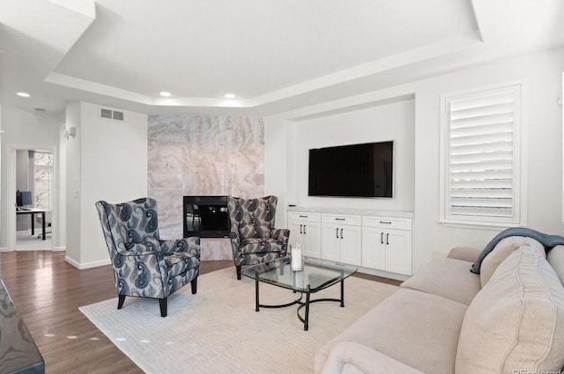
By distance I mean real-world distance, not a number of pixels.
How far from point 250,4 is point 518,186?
307cm

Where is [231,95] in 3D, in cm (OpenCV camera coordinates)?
(-80, -144, 481)

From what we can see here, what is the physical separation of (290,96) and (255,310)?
293 centimetres

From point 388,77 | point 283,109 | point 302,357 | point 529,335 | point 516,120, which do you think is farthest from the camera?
point 283,109

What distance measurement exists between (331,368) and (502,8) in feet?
8.90

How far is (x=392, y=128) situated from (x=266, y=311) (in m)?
3.04

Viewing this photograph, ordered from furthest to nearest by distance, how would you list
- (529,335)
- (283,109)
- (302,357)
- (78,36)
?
(283,109)
(78,36)
(302,357)
(529,335)

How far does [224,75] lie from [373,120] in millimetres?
2244

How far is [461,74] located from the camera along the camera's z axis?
3.42 meters

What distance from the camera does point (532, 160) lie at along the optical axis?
3011 millimetres

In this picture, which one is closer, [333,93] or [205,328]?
[205,328]

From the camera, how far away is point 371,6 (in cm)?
245

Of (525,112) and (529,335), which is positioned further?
(525,112)

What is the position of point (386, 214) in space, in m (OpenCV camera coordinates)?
(1.39, 0.37, 4.06)

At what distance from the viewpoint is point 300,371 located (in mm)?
2015

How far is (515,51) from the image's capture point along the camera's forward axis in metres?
2.94

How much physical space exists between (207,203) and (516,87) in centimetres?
461

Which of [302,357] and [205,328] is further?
[205,328]

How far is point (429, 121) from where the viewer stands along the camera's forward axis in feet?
12.1

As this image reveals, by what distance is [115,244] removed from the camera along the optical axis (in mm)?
2925

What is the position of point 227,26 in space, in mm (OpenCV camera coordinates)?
(-489, -1437, 2737)

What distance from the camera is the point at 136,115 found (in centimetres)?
525

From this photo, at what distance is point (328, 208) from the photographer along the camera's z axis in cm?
494
